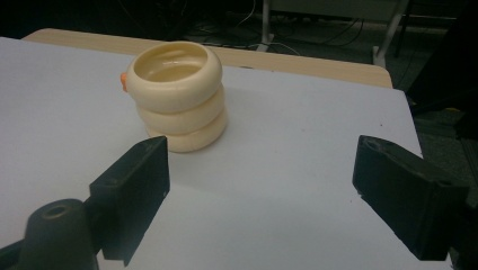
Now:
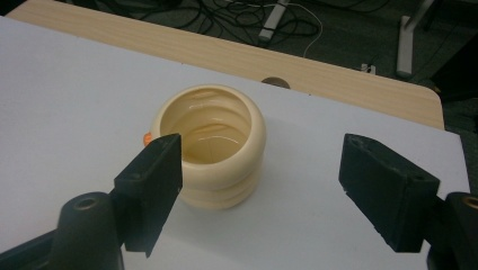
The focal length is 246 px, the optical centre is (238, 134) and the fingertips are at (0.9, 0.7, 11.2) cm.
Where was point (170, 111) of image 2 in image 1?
[143, 65]
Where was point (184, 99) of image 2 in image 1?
[156, 57]
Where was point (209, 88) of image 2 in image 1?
[177, 45]
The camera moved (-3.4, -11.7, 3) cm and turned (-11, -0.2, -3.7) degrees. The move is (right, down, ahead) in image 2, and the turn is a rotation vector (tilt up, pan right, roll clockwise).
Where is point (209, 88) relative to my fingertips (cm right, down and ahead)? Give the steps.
Match in image 1: (177, 45)
Lens distortion: small
Without the rotation = (177, 45) rotated by (11, 0.2, 3.7) degrees = (180, -17)
Parallax in y = -17 - 88 = -105 px
Pixels from centre = -17 - 134 = -151 px
Depth = (focal length · move down - pixels from centre · move ahead) / parallax = (246 · (-11.7) - (-151) · 3) / (-105) = (-2878.2 - (-453)) / (-105) = -2425.2 / (-105) = 23.1 cm
Right of the camera = (x - centre x) · depth / focal length = (209 - 238) · 23.1 / 246 = -2.7 cm
Down from the camera = (y - centre y) · depth / focal length = (88 - 134) · 23.1 / 246 = -4.3 cm
Offset = (right, down, depth) - fingertips = (-2.7, -4.3, 23.1) - (0.9, 0.7, 11.2) = (-3.6, -5.0, 11.9) cm
Would the fingertips close on that exact spot? no
